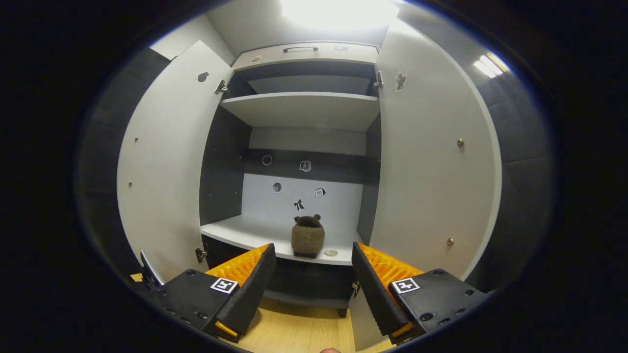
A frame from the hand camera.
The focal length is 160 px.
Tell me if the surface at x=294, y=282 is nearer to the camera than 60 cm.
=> Yep
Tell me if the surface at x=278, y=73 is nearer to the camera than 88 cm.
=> Yep
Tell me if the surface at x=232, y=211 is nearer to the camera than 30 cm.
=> Nope
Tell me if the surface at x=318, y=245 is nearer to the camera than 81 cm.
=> Yep
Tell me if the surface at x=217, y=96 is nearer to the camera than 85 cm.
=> Yep
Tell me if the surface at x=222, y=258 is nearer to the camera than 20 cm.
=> Nope
